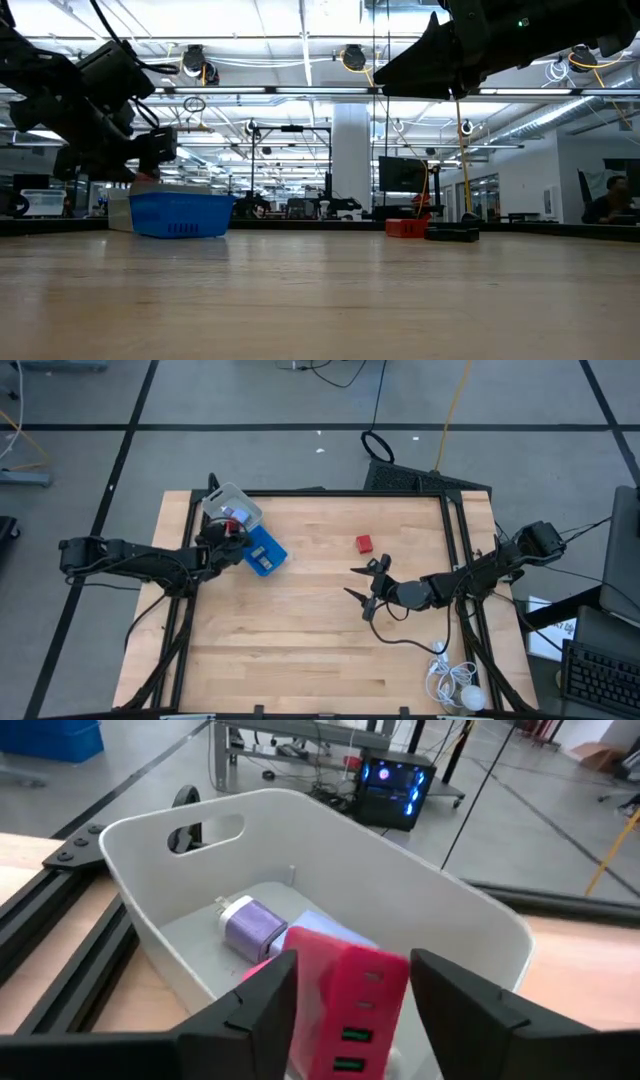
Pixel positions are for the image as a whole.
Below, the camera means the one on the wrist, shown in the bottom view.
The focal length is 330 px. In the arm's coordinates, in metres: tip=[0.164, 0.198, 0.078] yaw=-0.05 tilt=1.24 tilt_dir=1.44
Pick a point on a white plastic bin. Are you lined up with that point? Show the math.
White plastic bin: at (439, 910)
Going straight down, the gripper lands at: (299, 1075)
Gap right in the picture: about 0.070 m
Gap up in the picture: about 0.078 m
Picture right, in the arm's axes = (cos(yaw), sin(yaw)) = (cos(-0.05), sin(-0.05)) = (0.999, -0.050)
Picture up, in the arm's axes = (-sin(yaw), cos(yaw)) = (0.050, 0.999)
Move = gap right * picture right + gap up * picture up = 0.070 * (0.999, -0.050) + 0.078 * (0.050, 0.999) = (0.074, 0.074) m
New position = tip + move = (0.164, 0.198) + (0.074, 0.074) = (0.238, 0.272) m
Length of the move = sqrt(0.074^2 + 0.074^2) = 0.105 m
Lined up (within 0.02 m)? 0.105 >= 0.02, so no
